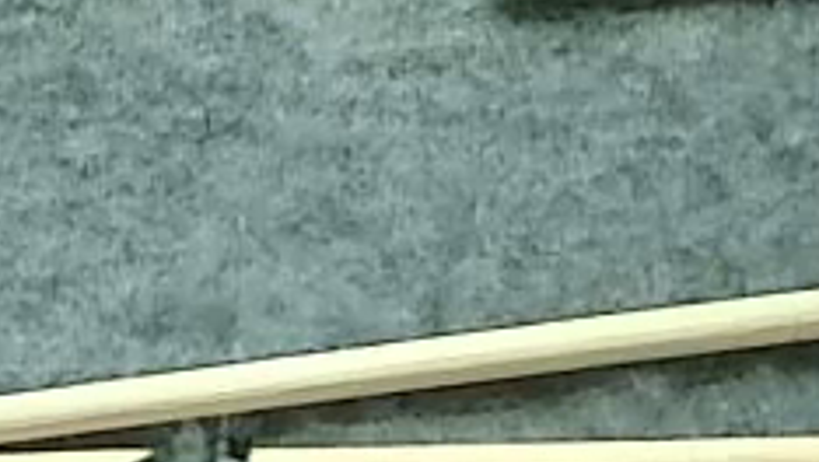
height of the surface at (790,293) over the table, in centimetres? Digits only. 0.0
